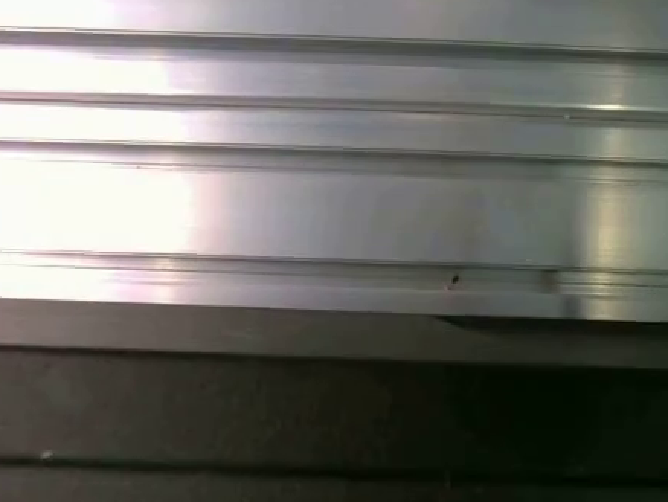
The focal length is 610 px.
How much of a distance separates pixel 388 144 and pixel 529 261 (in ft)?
0.22

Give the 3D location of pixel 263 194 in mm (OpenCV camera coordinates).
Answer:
(-25, -20, 225)

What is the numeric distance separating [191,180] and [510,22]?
0.415 ft

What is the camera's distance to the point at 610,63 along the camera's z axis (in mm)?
210

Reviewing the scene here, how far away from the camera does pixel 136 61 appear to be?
223mm

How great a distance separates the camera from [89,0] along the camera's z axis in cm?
22.4

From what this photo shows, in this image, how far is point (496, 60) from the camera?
0.700 feet

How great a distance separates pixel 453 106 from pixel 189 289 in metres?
0.12

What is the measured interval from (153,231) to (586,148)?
160 mm

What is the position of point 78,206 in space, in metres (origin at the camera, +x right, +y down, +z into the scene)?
(-0.092, -0.016, 0.229)

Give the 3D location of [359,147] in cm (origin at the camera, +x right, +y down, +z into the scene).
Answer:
(0.9, -3.7, 22.2)

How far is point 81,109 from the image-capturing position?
0.23 m

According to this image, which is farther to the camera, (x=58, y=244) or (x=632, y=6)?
(x=58, y=244)

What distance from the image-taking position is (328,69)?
0.22 metres

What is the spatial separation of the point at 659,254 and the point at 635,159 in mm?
36

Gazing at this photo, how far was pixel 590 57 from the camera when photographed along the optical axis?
8.28 inches

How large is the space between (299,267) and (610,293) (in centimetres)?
11.7

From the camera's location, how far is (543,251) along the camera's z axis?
0.718ft

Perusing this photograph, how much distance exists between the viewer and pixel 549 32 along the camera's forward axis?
21.0 centimetres
